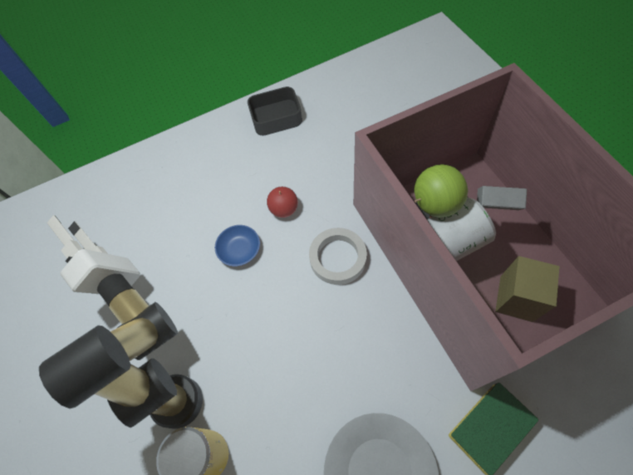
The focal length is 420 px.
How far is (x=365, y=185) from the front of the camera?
0.73 metres

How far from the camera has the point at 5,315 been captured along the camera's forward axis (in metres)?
0.80

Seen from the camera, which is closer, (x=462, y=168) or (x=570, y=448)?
(x=570, y=448)

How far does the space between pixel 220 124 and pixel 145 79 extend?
159.6cm

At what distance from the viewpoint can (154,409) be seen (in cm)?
56.7

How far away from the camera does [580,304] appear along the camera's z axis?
2.409 feet

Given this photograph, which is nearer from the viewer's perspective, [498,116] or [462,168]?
[498,116]

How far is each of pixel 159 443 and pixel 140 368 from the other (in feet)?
0.62

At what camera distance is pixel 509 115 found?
2.460ft

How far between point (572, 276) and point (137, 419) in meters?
0.74

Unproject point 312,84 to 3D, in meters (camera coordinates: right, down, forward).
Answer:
(-0.009, -0.369, 1.013)

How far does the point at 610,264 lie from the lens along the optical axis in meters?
0.68

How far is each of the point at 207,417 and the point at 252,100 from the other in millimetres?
665

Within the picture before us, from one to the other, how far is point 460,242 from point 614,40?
7.368ft

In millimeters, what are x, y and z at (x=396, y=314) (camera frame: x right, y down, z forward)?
(142, 136, 750)

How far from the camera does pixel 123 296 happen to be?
2.168 ft

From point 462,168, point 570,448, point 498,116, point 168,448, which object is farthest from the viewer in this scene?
point 462,168

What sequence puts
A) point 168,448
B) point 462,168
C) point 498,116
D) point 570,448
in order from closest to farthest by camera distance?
point 168,448 → point 570,448 → point 498,116 → point 462,168

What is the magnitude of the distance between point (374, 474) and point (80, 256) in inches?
22.07

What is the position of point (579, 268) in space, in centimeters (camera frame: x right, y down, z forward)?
(46.8, 5.5, 75.5)

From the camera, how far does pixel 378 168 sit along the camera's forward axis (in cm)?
63.5

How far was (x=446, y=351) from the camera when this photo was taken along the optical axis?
71.1cm
